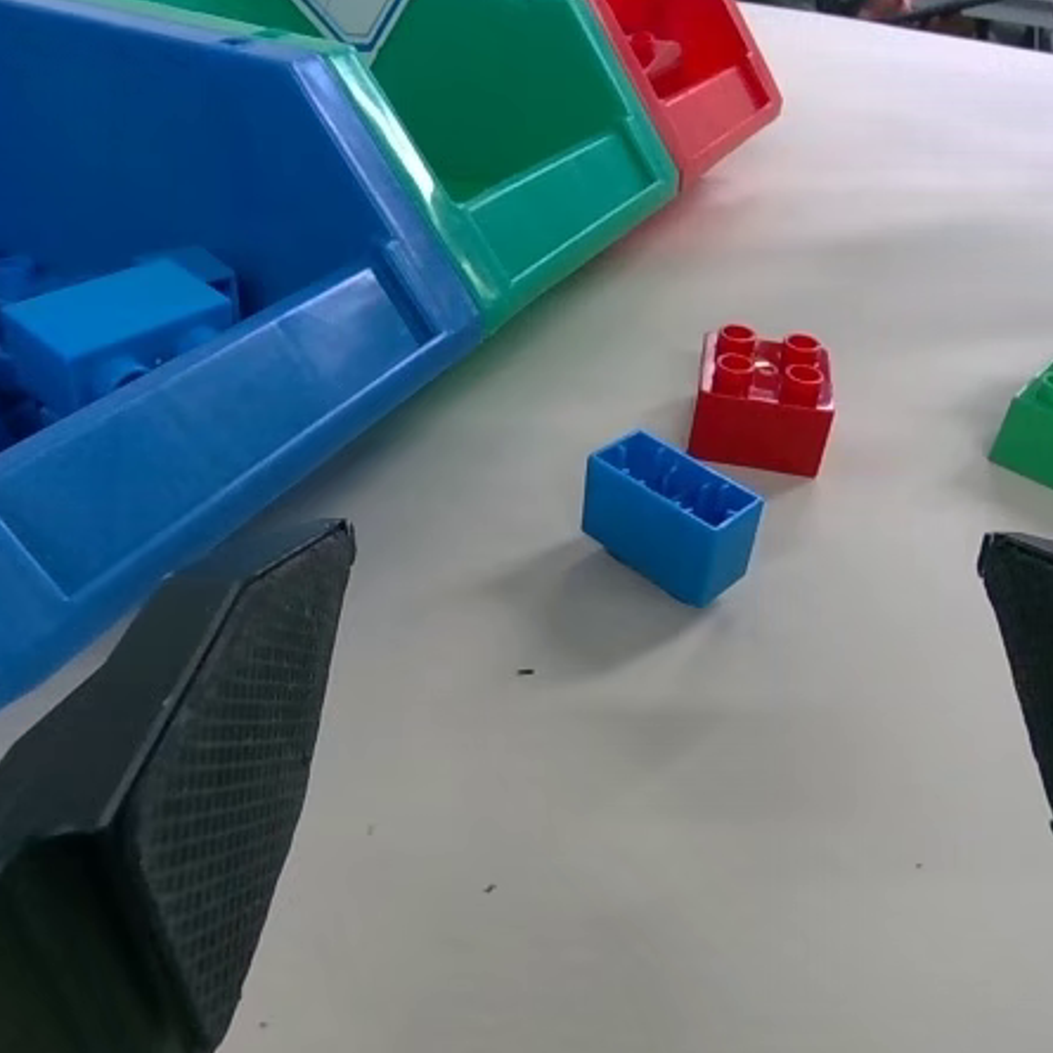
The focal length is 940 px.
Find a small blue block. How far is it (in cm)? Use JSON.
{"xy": [668, 517], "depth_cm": 16.9}
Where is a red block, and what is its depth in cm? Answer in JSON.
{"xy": [763, 412], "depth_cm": 20.9}
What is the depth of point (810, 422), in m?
0.208
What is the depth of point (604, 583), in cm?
18.2
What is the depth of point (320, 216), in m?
0.187
